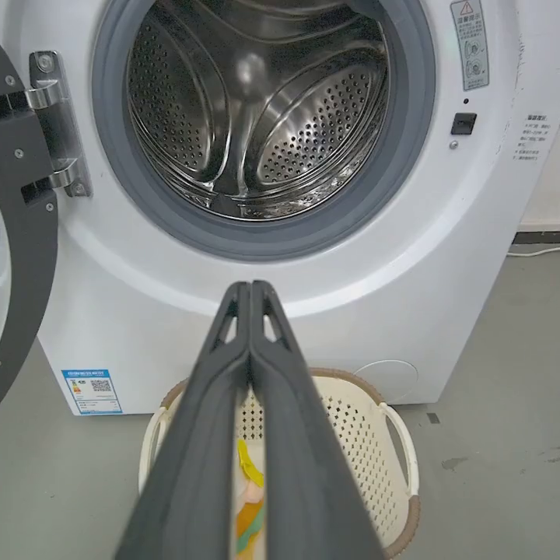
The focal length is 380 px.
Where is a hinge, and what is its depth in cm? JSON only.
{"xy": [47, 96], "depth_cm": 33.9}
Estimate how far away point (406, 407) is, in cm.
66.6
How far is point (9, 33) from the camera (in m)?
0.316
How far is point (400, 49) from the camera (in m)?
0.346
